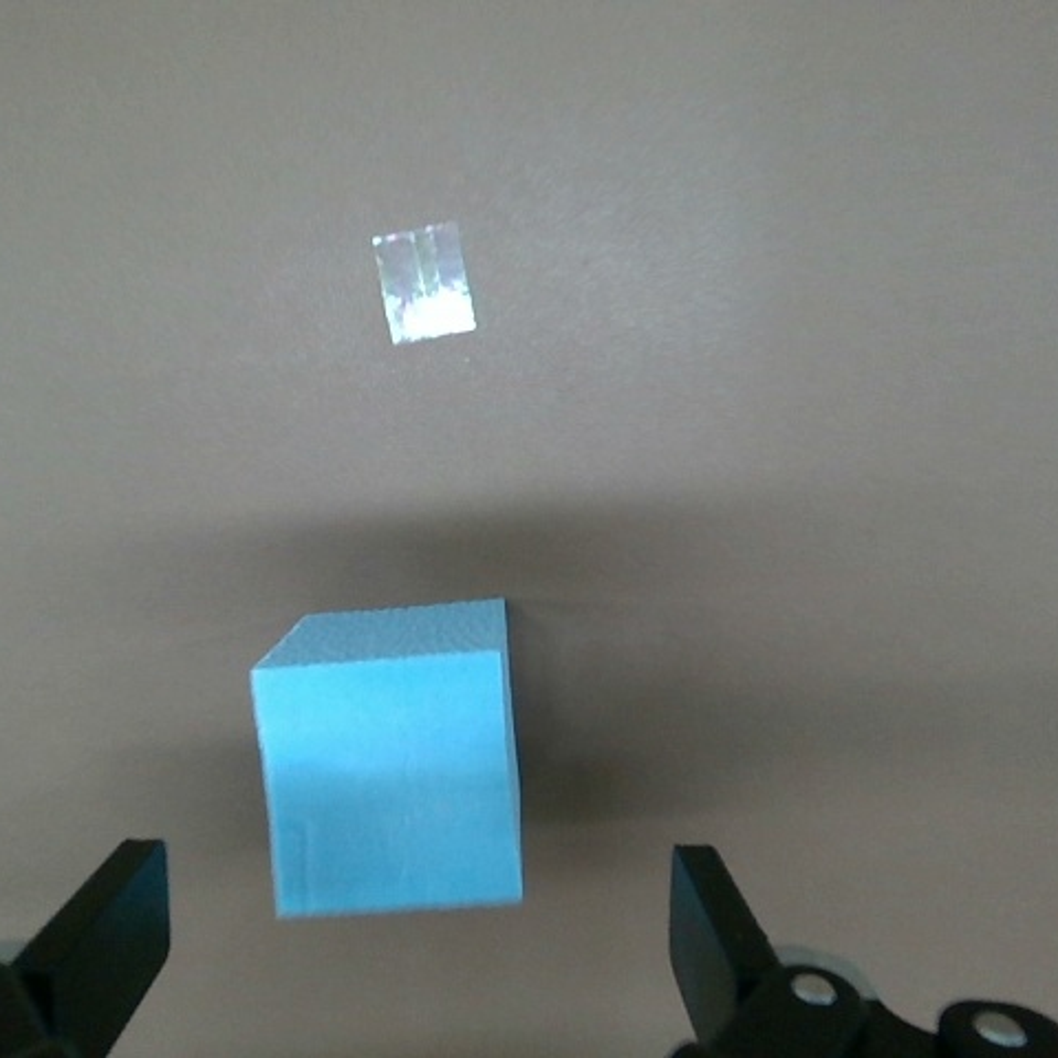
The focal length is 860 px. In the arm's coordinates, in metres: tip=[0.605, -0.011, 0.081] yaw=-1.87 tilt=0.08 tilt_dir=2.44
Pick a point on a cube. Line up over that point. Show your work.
Cube: at (393, 761)
Where the gripper would land: (432, 805)
Gap right in the picture ≈ -0.008 m
Gap up in the picture ≈ 0.010 m
Picture right, in the arm's axes = (cos(yaw), sin(yaw)) = (cos(-1.87), sin(-1.87)) = (-0.295, -0.956)
Picture up, in the arm's axes = (-sin(yaw), cos(yaw)) = (0.956, -0.295)
Move = gap right × picture right + gap up × picture up = -0.008 × (-0.295, -0.956) + 0.010 × (0.956, -0.295) = (0.012, 0.005) m
Goal = tip + move = (0.605, -0.011) + (0.012, 0.005) = (0.617, -0.006) m
Length of the move = √(0.012² + 0.005²) = 0.013 m
Lined up before the move (within 0.02 m)? 0.013 < 0.02, so yes
